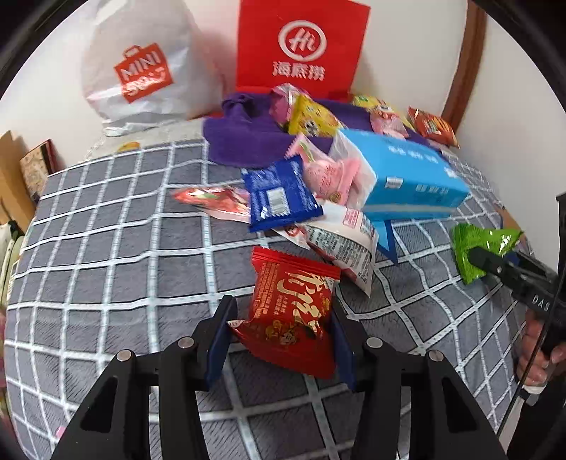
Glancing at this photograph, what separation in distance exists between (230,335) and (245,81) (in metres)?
0.40

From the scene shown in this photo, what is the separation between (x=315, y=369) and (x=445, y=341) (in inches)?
4.49

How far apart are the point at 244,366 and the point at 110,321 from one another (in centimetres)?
9.7

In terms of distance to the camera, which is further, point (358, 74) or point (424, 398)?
point (358, 74)

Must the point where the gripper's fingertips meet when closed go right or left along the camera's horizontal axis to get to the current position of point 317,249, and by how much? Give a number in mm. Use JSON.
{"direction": "right", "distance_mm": 25}

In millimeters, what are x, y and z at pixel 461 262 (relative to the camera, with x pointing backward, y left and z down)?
(-161, -182, 17)

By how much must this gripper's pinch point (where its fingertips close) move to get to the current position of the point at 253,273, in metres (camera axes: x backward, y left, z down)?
(-0.018, 0.018, -0.016)

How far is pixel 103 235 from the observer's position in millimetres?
150

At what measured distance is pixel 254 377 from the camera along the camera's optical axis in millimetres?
103

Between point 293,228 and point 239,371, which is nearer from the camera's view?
point 239,371

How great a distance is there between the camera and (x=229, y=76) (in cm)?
34.9

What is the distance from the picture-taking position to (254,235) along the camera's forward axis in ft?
0.55

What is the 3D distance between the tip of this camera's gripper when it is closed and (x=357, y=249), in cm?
6.4

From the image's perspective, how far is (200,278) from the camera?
0.464ft

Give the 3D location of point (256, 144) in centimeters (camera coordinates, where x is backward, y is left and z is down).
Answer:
(-20.0, 2.3, -10.2)

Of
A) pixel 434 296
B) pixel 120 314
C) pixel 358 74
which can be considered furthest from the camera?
pixel 358 74

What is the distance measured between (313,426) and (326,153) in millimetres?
243

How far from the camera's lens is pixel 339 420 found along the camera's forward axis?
0.298ft

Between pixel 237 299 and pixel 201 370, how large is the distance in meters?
0.07

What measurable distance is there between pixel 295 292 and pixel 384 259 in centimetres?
10.5

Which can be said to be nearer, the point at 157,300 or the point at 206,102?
the point at 157,300

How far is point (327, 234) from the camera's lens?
0.473ft

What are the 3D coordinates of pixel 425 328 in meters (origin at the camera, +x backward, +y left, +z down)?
(-0.126, -0.107, 0.061)

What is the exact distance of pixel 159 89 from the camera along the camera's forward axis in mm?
240

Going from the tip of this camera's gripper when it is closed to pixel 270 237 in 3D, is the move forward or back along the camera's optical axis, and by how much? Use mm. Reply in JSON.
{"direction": "forward", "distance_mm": 39}

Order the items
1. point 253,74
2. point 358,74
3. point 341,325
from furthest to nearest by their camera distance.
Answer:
point 358,74, point 253,74, point 341,325

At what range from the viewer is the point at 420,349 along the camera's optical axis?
11.5 centimetres
